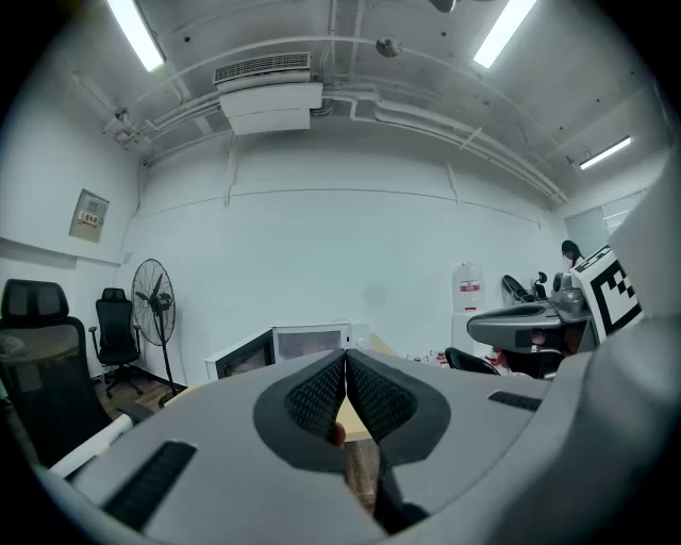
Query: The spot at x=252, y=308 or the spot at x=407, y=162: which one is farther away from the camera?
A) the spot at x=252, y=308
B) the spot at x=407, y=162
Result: B
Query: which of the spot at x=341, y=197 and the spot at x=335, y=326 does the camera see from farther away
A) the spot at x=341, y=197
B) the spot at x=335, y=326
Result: A
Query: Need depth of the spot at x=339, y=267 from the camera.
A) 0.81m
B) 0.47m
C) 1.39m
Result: C
